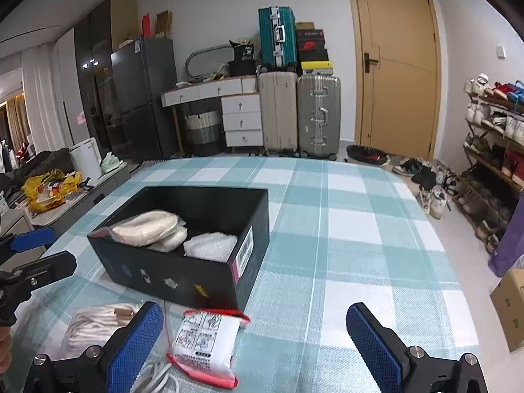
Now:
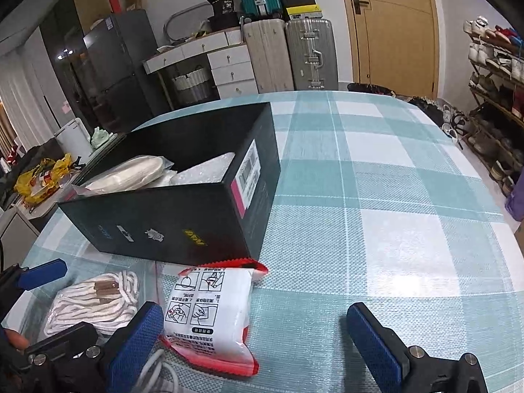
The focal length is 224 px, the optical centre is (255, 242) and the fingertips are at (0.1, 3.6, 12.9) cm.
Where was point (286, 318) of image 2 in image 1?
[259, 354]
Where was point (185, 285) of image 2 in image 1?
[191, 322]
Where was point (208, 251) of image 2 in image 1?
[208, 301]
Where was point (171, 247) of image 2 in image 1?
[178, 292]
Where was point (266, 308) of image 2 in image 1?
[245, 345]
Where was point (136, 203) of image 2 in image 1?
[159, 258]
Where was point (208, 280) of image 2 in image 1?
[209, 321]
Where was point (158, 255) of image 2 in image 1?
[167, 296]
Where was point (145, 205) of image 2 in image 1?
[166, 262]
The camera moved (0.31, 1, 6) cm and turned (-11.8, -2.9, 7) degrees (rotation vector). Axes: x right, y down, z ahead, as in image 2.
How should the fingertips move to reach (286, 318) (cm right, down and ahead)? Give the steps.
Match in image 1: (259, 354)
Lens distortion: too large to triangulate
Estimated depth ≈ 12.6 cm
Right of the camera ≈ 1.8 cm
Down from the camera ≈ 4.5 cm
From the fingertips = (right, down, depth) - fingertips = (1.8, 4.5, 12.6) - (0.1, 3.6, 12.9) = (1.7, 0.9, -0.3) cm
Between the fingers? yes
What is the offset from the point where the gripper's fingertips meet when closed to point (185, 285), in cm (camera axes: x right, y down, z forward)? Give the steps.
Match in image 1: (191, 322)
Lens distortion: too large to triangulate
Estimated depth ≈ 12.6 cm
Right of the camera ≈ -4.1 cm
Down from the camera ≈ 2.5 cm
From the fingertips = (right, down, depth) - fingertips = (-4.1, 2.5, 12.6) - (0.1, 3.6, 12.9) = (-4.2, -1.1, -0.3) cm
Between the fingers? maybe
